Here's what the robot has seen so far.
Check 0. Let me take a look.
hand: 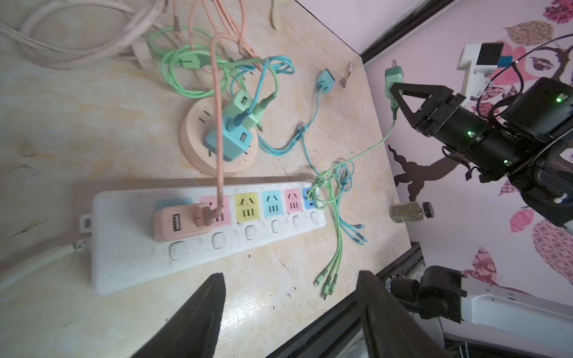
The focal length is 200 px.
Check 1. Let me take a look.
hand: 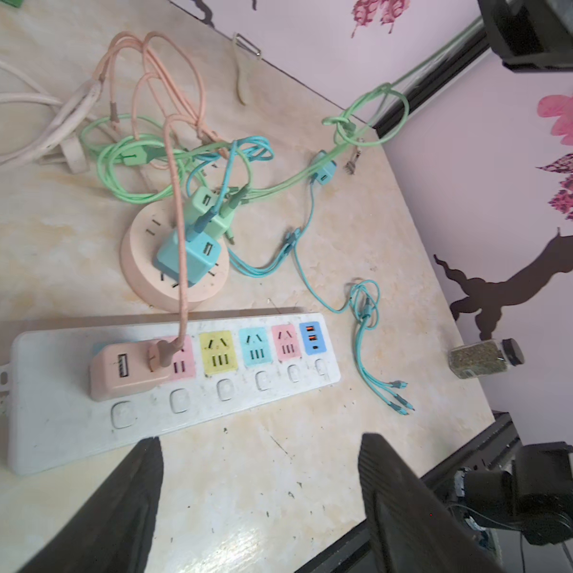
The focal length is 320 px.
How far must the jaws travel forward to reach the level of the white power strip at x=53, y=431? 2.9 inches.
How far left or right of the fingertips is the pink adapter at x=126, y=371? 3.0 inches to the left.
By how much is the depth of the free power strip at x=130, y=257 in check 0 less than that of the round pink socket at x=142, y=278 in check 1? 3.9 inches.
